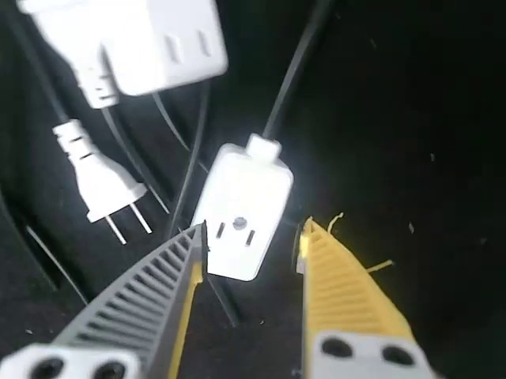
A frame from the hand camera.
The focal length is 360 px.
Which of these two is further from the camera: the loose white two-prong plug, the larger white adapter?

It would be the loose white two-prong plug.

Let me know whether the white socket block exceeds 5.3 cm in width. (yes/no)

No.

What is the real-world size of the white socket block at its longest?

My estimate is 5.6 cm.

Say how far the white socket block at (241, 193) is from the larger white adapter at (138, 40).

6.0 cm or so.

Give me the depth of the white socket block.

Estimated at 13.0 cm.

